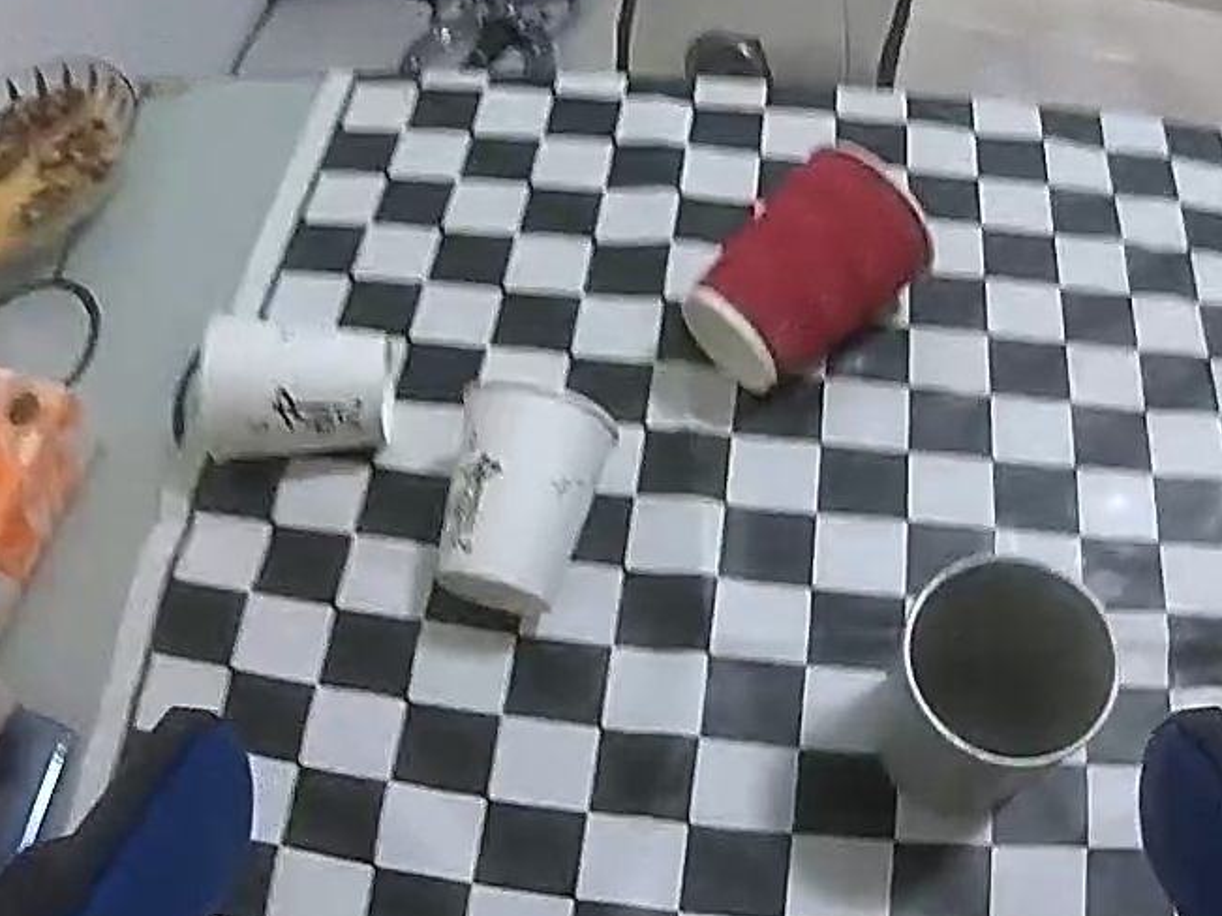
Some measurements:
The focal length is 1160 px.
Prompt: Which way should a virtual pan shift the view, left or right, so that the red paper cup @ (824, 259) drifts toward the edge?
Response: left

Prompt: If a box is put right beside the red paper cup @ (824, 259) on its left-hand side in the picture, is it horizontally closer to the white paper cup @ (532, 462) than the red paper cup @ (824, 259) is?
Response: yes

